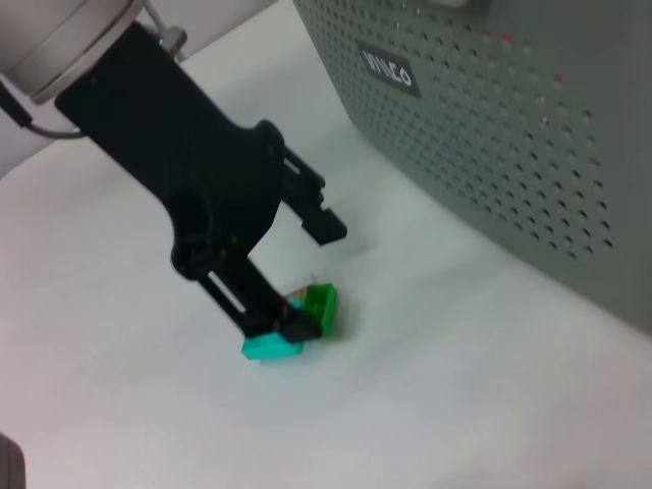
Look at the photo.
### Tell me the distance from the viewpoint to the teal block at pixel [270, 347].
13.2 inches or so.

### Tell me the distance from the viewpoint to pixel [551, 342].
11.2 inches or so.

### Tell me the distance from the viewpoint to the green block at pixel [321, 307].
13.7 inches or so.

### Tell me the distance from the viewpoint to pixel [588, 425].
10.0 inches or so.

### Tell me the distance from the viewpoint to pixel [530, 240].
11.4 inches or so.

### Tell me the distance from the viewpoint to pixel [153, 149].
10.2 inches or so.

